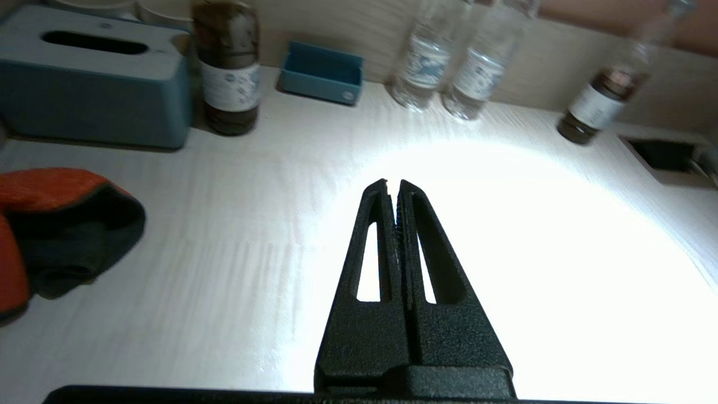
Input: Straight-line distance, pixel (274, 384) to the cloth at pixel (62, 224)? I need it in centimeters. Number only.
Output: 20.6
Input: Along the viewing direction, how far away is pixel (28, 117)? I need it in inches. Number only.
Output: 13.4
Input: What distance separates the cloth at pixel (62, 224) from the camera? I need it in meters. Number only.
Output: 0.281
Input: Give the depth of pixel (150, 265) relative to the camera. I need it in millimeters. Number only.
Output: 312
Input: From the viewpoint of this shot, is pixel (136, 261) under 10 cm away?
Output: nope
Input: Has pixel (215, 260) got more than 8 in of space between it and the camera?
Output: yep
